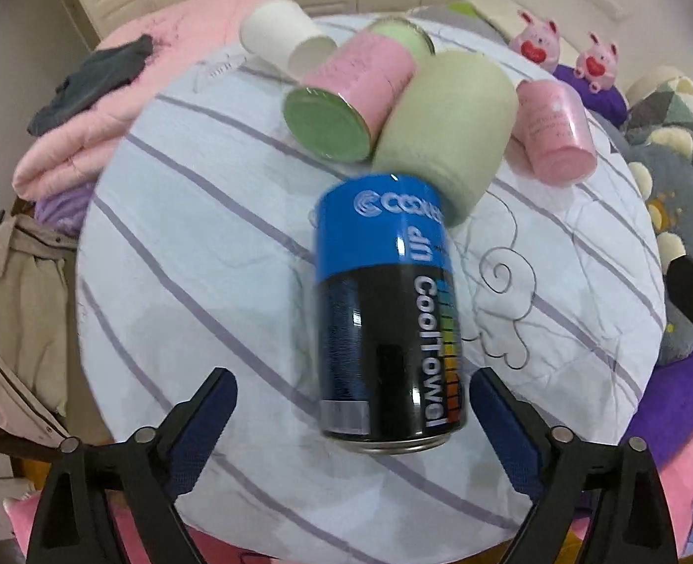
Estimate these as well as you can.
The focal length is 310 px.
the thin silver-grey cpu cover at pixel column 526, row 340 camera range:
not visible
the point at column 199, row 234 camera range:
7 in
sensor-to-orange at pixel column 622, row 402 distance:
can't see any orange
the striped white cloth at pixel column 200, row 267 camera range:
7 in
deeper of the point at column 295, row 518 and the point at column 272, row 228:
the point at column 272, row 228
